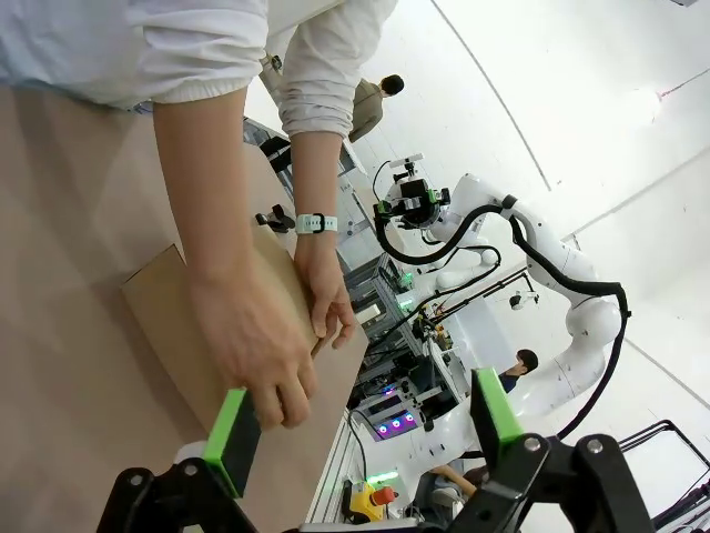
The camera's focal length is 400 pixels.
Is the box at (160, 305) more distant from the camera than 0.2 m? -> Yes
Between the box at (160, 305) and the spot at (57, 108), what's the distance? Reply in plain English. -> Taking depth into account, the box at (160, 305) and the spot at (57, 108) are 0.27 m apart.
What is the depth value of the spot at (680, 257)? Reply in plain English. -> From the lens, the spot at (680, 257) is about 3.60 m away.
How far off is the spot at (436, 374) from the spot at (293, 454)? Reply in plain English. -> Between the spot at (293, 454) and the spot at (436, 374), the distance is 2.24 m.
